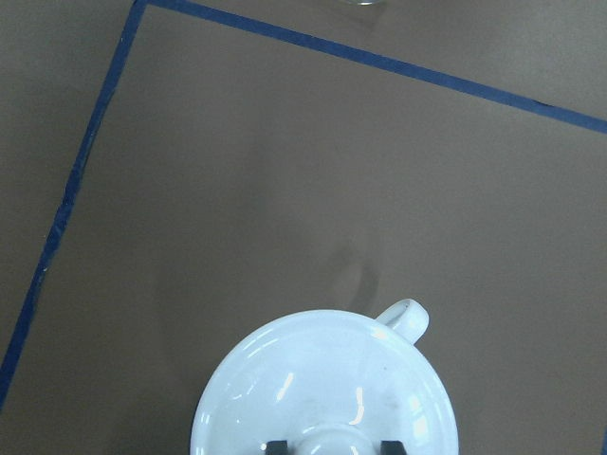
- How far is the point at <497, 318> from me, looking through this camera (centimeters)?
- I'd estimate 29.8 cm.
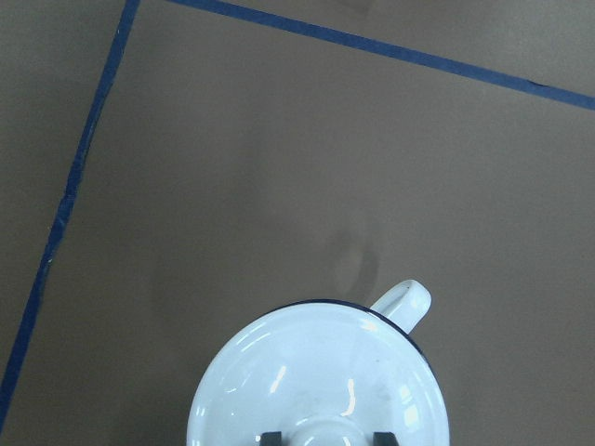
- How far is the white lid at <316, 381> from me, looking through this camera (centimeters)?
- I'd estimate 17.5 cm.
